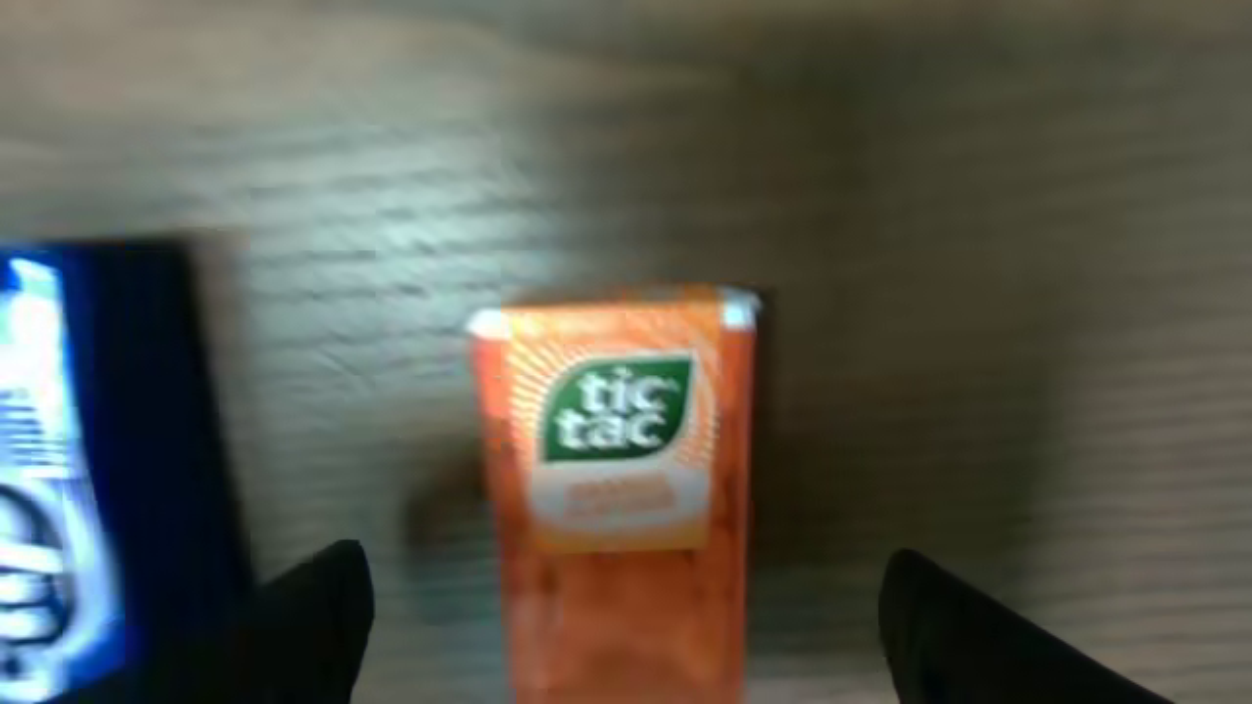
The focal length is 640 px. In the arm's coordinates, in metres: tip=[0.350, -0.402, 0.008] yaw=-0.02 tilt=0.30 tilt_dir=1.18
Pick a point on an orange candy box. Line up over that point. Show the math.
Orange candy box: at (617, 487)
Spot straight below the gripper: (613, 588)
Offset right in the picture ≈ 0.000 m
Offset up in the picture ≈ 0.018 m
Picture right, in the arm's axes = (cos(yaw), sin(yaw)) = (cos(-0.02), sin(-0.02)) = (1.000, -0.020)
Picture up, in the arm's axes = (-sin(yaw), cos(yaw)) = (0.020, 1.000)
Move = offset right × picture right + offset up × picture up = 0.000 × (1.000, -0.020) + 0.018 × (0.020, 1.000) = (0.000, 0.018) m
Target = tip + move = (0.350, -0.402) + (0.000, 0.018) = (0.350, -0.384) m
Length of the move = √(0.000² + 0.018²) = 0.018 m
Lined up to begin with (within 0.02 m)? 0.018 < 0.02, so yes
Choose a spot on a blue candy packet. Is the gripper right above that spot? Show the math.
Blue candy packet: at (81, 470)
Spot straight below the gripper: (613, 588)
Offset right in the picture ≈ -0.073 m
Offset up in the picture ≈ 0.022 m
Picture right, in the arm's axes = (cos(yaw), sin(yaw)) = (cos(-0.02), sin(-0.02)) = (1.000, -0.020)
Picture up, in the arm's axes = (-sin(yaw), cos(yaw)) = (0.020, 1.000)
Move = offset right × picture right + offset up × picture up = -0.073 × (1.000, -0.020) + 0.022 × (0.020, 1.000) = (-0.073, 0.023) m
Target = tip + move = (0.350, -0.402) + (-0.073, 0.023) = (0.277, -0.379) m
Length of the move = √((-0.073)² + 0.023²) = 0.077 m
Lined up (within 0.02 m)? 0.077 ≥ 0.02, so no
